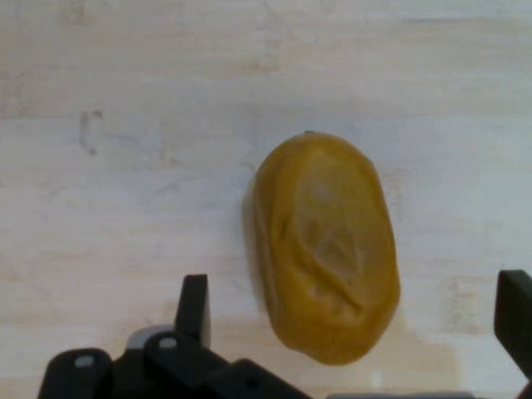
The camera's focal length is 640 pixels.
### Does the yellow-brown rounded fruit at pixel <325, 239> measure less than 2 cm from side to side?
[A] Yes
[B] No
[B]

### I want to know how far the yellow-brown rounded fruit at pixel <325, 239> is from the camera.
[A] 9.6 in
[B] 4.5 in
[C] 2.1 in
[A]

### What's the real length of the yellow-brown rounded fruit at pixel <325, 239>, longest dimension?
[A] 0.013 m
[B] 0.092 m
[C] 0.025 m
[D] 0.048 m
[B]

